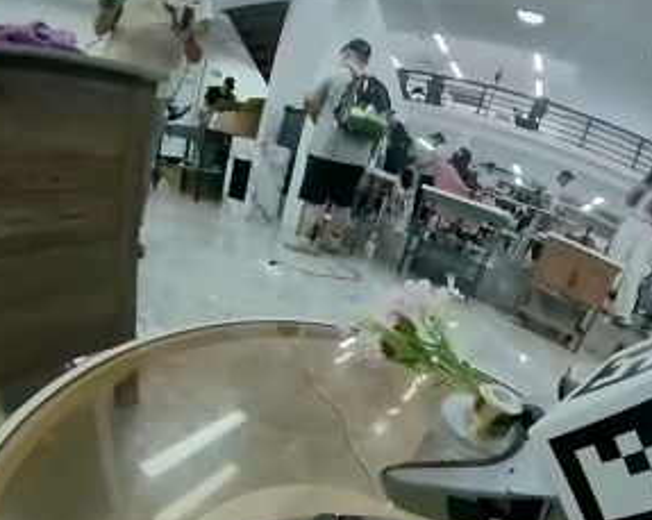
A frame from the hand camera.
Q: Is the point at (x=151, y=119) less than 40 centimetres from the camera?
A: No
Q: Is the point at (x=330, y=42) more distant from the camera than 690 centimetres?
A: No
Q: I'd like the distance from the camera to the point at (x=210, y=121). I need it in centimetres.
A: 404.6 centimetres
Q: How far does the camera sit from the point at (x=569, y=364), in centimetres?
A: 204.3 centimetres
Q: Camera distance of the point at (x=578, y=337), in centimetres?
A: 239.0 centimetres
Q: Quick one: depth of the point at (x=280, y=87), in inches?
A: 159.0 inches
